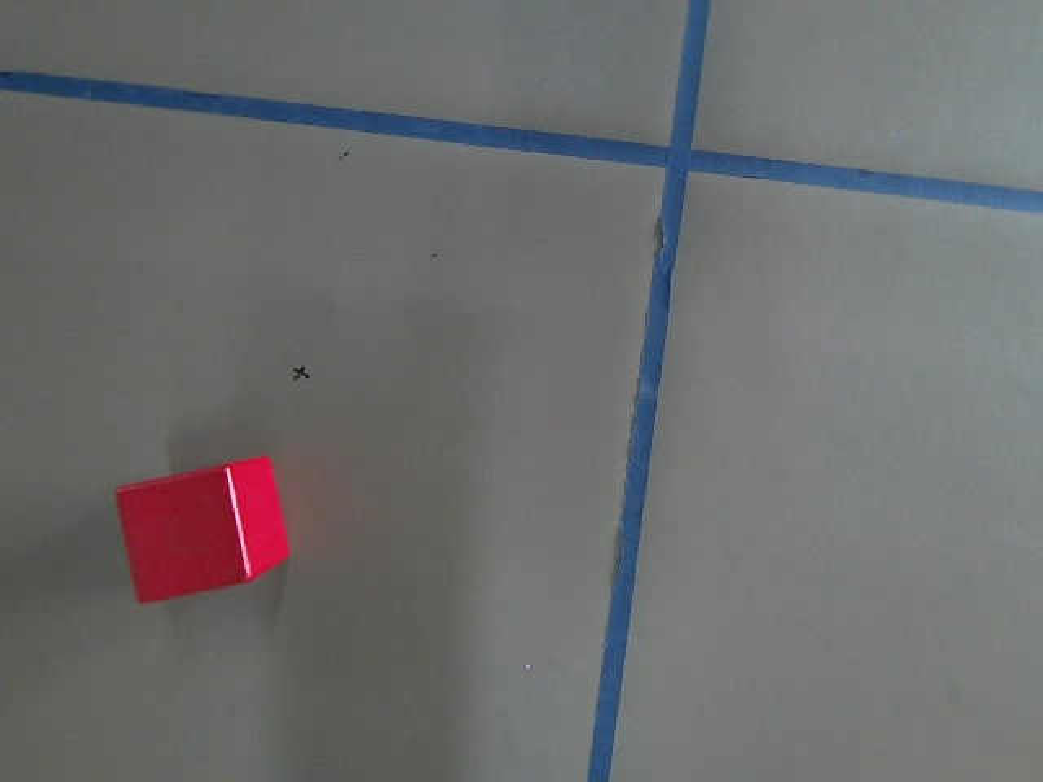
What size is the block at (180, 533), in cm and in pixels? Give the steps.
Physical span ≈ 6.5 cm
Endpoints: (126, 545), (280, 513)
Span in pixels = √((280 − 126)² + (545 − 513)²) = 157 px
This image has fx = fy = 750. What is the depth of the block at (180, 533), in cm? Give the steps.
Depth = focal length × physical span / span in pixels = 750 × 6.5 / 157 = 31.1 cm
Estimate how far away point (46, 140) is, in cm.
36.6
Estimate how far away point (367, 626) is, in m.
0.36
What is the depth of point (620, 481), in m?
0.36
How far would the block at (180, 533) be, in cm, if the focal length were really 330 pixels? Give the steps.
Depth = focal length × physical span / span in pixels = 330 × 6.5 / 157 = 13.7 cm
